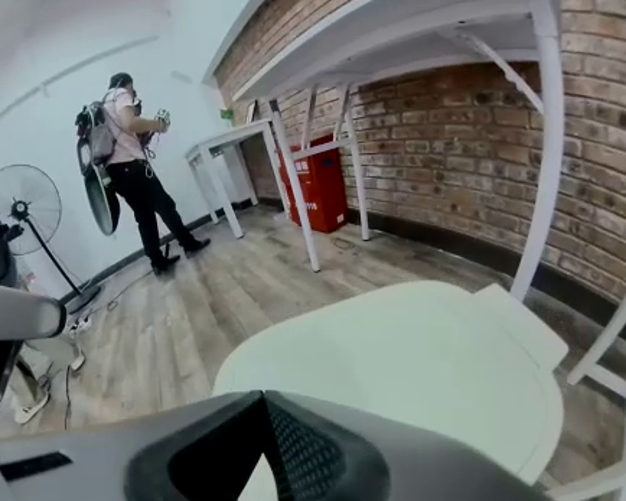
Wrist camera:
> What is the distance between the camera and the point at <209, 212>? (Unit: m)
2.100 m
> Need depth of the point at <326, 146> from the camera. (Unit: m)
0.854 m
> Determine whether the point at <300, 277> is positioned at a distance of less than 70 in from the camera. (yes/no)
Yes
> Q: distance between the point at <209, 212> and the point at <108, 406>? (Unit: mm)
1946 mm
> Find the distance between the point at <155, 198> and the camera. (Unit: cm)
125.7 cm
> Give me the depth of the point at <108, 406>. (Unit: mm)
452 mm
